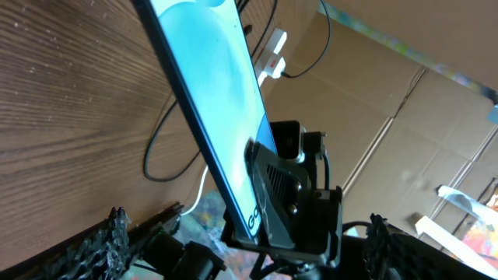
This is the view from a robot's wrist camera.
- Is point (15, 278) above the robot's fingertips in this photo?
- no
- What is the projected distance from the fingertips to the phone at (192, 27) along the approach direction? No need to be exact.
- ~5 cm
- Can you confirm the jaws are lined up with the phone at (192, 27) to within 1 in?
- no
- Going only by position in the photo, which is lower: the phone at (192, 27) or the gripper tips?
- the gripper tips
